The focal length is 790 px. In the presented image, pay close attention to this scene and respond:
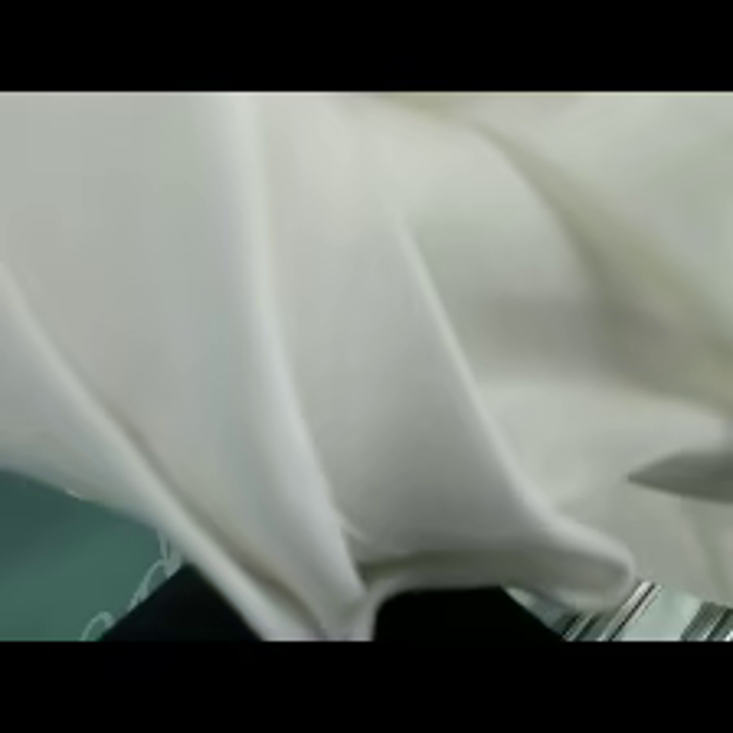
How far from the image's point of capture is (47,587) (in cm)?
19.4

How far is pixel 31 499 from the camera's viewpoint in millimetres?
185

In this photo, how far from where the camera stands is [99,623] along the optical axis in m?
0.204

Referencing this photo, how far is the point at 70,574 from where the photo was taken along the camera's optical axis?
197 mm

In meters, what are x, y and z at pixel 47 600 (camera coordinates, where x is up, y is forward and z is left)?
(-0.055, 0.195, 0.073)

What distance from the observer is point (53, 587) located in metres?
0.195

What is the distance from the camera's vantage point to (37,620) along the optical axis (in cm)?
19.4

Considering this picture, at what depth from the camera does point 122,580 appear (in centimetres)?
20.7

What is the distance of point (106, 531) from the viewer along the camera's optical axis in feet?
0.657

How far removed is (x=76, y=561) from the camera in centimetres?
19.8
